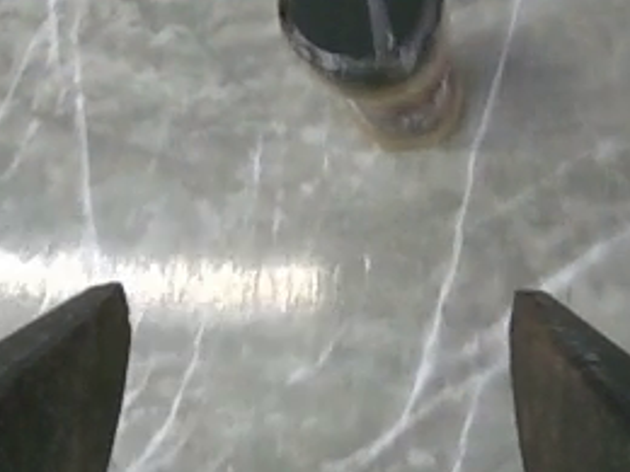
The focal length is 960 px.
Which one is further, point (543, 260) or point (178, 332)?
point (178, 332)

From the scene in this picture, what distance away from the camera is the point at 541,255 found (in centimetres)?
32.0

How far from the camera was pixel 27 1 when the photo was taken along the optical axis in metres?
0.362

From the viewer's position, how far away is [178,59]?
1.146 feet

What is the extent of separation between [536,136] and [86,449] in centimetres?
23.1

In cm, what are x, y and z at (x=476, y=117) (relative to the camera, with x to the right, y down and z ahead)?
(5.6, -4.1, 32.7)

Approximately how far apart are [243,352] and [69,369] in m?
0.218

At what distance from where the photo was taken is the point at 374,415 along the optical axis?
326mm

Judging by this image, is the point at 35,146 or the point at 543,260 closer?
the point at 543,260

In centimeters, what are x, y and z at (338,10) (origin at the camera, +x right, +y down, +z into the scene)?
(0.6, -5.5, 23.0)

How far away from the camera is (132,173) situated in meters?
0.349

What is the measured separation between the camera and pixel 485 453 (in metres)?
0.318

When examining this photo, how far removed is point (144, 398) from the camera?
1.119ft

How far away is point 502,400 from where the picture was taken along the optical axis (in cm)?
31.8

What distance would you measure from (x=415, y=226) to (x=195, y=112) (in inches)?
3.55

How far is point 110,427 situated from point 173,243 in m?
0.206

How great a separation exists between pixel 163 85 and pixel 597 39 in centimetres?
15.5

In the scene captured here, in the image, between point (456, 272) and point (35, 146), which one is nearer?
point (456, 272)

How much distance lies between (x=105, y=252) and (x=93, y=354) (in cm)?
22.2

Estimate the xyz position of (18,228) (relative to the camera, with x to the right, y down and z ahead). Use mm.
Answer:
(-109, -3, 355)

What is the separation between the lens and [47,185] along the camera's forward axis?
0.354 metres
